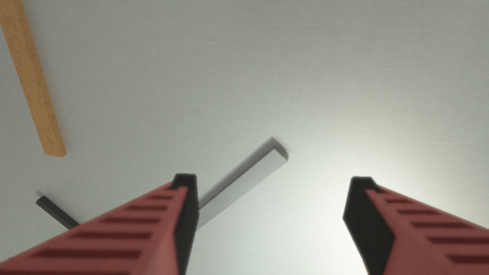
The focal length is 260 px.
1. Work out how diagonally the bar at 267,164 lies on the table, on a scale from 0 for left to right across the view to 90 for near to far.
Approx. 49 degrees
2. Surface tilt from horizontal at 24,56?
Approx. 0 degrees
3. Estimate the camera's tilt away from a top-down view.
Approx. 30 degrees
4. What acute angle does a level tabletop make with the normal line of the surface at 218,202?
Approx. 90 degrees
